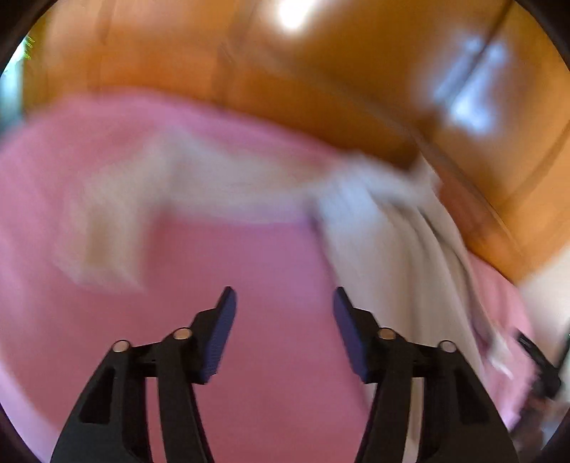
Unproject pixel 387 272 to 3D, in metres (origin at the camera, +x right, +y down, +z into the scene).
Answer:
(0.122, 0.045, 0.243)

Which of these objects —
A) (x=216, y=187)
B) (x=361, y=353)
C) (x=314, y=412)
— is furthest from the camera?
(x=216, y=187)

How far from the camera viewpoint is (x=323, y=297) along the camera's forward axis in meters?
0.22

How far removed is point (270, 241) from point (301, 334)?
10.4cm

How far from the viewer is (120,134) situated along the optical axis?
244 mm

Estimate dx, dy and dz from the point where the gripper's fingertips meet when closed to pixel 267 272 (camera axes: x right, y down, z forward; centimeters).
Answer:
(-1.9, 0.2, 8.5)

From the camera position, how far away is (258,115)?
1.306ft

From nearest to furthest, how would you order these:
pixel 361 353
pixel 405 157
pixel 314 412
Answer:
1. pixel 361 353
2. pixel 314 412
3. pixel 405 157

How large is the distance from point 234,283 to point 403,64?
0.45m

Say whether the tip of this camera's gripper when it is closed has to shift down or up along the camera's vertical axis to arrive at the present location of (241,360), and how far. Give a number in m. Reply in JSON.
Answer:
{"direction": "down", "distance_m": 0.068}

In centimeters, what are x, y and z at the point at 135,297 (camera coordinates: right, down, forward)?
(-12.9, 5.3, 15.0)

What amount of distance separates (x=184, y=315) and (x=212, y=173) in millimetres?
163

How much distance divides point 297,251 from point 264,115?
310mm

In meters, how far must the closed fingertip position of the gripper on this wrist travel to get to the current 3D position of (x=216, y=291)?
0.08

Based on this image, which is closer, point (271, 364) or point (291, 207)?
point (271, 364)

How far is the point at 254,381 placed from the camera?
5.86 inches

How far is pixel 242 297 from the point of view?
19.0cm

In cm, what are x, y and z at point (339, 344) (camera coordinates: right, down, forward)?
(5.3, 10.9, 19.5)

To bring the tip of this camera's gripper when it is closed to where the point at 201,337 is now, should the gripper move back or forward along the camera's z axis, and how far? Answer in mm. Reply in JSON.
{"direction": "back", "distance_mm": 54}

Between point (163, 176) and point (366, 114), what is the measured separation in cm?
37.6

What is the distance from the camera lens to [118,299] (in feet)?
0.46

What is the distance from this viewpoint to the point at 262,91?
361mm

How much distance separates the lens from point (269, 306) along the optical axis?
7.67 inches

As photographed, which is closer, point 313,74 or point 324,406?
point 324,406

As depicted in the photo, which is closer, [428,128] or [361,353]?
[361,353]

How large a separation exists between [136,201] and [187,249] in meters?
0.07

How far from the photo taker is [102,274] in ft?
0.47
